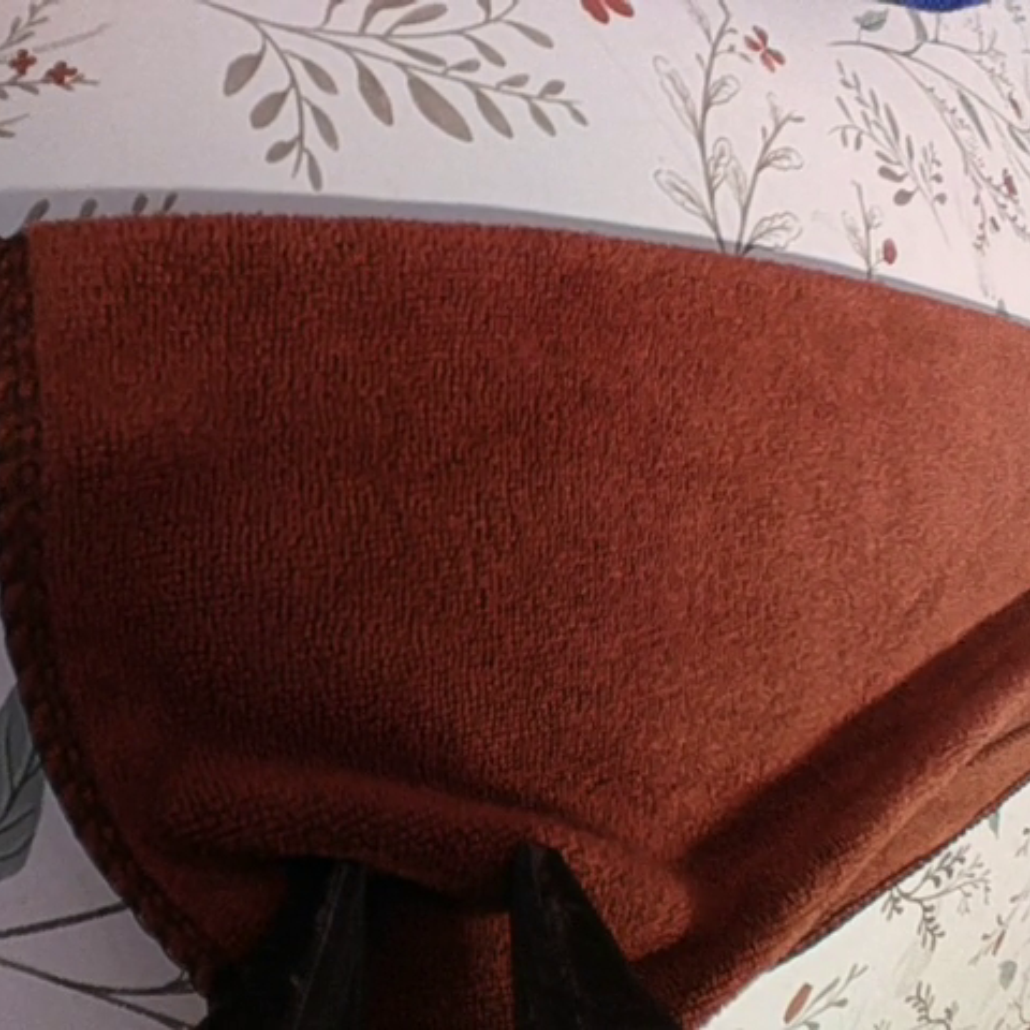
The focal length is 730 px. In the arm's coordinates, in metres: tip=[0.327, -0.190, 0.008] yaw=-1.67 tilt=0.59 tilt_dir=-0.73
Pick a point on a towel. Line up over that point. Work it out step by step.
Towel: at (430, 548)
Spot straight below the gripper: (438, 875)
Offset right in the image ≈ 0.000 m
Offset up in the image ≈ 0.046 m
Image right, in the arm's axes = (cos(yaw), sin(yaw)) = (cos(-1.67), sin(-1.67)) = (-0.099, -0.995)
Image up, in the arm's axes = (-sin(yaw), cos(yaw)) = (0.995, -0.099)
Move = offset right · image right + offset up · image up = 0.000 · (-0.099, -0.995) + 0.046 · (0.995, -0.099) = (0.046, -0.005) m
Target = tip + move = (0.327, -0.190) + (0.046, -0.005) = (0.373, -0.195) m
Length of the move = √(0.046² + (-0.005)²) = 0.046 m
Lined up already (within 0.02 m)? 0.046 ≥ 0.02, so no
